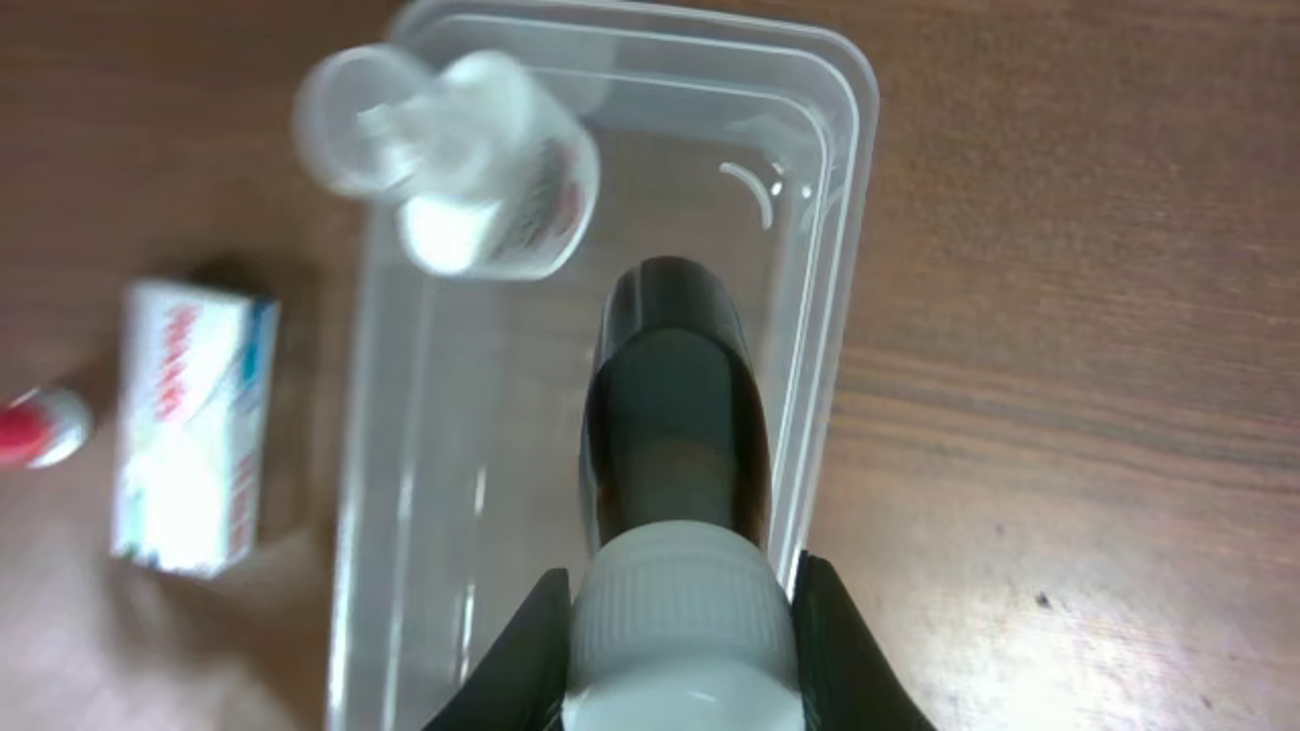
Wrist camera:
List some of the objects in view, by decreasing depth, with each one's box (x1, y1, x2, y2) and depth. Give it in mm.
white box: [112, 280, 278, 577]; 276 mm
clear plastic bin: [329, 0, 878, 731]; 268 mm
white pump bottle: [297, 45, 599, 280]; 162 mm

